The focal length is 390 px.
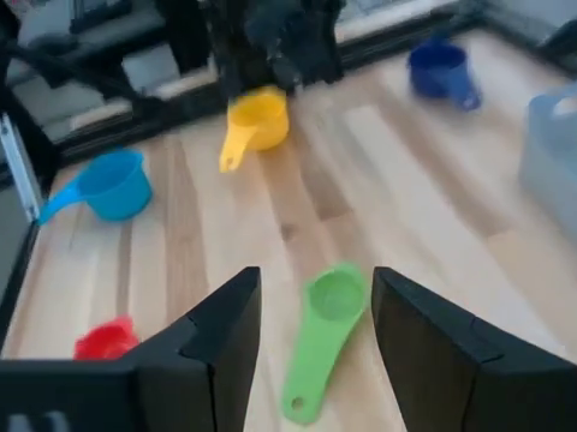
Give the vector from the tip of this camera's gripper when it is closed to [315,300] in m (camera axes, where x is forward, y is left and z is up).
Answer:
(0.233, -0.014, -0.055)

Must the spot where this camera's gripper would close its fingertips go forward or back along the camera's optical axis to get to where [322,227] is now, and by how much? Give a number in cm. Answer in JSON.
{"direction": "forward", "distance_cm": 31.2}

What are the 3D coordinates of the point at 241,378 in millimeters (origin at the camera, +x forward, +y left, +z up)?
(78, 10, -33)

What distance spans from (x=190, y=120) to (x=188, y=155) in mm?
86

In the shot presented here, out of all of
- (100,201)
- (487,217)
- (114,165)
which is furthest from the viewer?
(114,165)

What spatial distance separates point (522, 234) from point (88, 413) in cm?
40.2

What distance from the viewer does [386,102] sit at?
549mm

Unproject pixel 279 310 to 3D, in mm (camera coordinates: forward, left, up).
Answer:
(364, 9, -88)

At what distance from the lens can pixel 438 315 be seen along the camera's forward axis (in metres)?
0.076

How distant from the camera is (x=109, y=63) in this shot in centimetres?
84.1

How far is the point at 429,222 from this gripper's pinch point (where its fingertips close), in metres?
0.314

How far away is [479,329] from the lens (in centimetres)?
7.0

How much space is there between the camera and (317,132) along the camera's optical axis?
53.7 cm

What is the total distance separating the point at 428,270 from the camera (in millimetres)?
357

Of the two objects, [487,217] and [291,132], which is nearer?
[487,217]

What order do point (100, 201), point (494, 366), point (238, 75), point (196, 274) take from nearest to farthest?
point (494, 366), point (196, 274), point (100, 201), point (238, 75)

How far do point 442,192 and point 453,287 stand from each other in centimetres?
11.8

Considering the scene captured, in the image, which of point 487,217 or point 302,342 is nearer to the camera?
point 302,342

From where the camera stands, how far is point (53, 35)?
828 millimetres

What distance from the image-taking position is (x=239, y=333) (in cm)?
7.5

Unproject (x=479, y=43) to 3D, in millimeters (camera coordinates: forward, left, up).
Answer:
(600, -292, 265)

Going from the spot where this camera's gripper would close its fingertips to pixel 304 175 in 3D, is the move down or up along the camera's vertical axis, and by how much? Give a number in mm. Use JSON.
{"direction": "up", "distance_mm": 69}

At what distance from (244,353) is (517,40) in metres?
0.655

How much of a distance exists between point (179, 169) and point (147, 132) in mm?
124

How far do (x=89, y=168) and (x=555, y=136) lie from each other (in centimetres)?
54.0

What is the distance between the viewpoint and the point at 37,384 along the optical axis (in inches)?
1.34

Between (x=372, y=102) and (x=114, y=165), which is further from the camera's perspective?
(x=372, y=102)
